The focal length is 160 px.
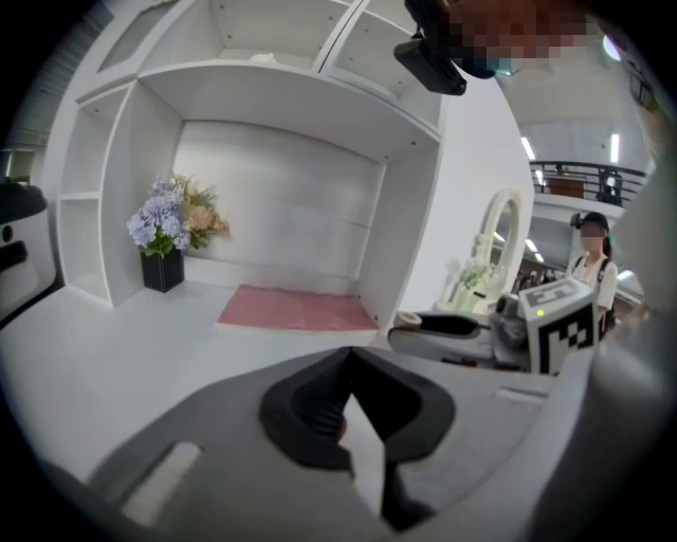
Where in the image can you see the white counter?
(106, 339)

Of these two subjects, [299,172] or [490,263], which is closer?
[299,172]

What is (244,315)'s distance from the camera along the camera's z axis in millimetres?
315

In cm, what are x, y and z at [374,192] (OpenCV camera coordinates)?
(11.0, -26.2, 50.0)

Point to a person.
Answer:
[591, 255]

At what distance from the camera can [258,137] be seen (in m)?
0.34

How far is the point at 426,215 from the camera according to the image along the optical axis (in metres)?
0.31

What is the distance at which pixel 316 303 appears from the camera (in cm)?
45.7

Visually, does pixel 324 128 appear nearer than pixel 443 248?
Yes

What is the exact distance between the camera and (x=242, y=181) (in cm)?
37.4

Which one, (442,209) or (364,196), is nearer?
(364,196)

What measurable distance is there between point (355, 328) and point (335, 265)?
0.23 metres

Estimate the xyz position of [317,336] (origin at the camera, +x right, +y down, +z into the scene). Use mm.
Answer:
(-54, 147, 337)

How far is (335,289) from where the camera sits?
0.55 m

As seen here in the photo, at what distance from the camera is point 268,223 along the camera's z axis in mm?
434

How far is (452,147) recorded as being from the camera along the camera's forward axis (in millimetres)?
517

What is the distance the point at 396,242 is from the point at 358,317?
228 mm

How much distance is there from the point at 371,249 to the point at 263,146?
45.1cm

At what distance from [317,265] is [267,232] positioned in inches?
7.43
